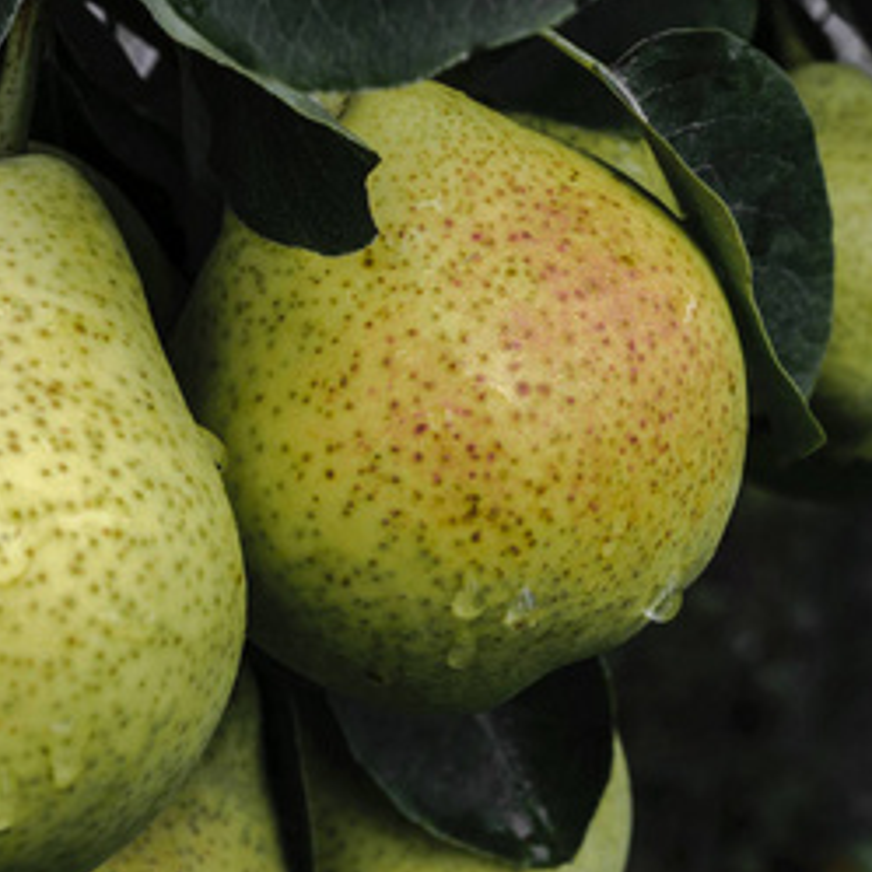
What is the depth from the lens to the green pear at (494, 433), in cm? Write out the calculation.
Edge pixels: (451, 87), (451, 710)
Real span parallel to the image plane ≈ 8.2 cm
Apparent span = 710 − 87 = 623 px
Focal length ≈ 3580 px
Depth = focal length × real span ÷ apparent span = 3580 × 8.2 ÷ 623 = 47.1 cm
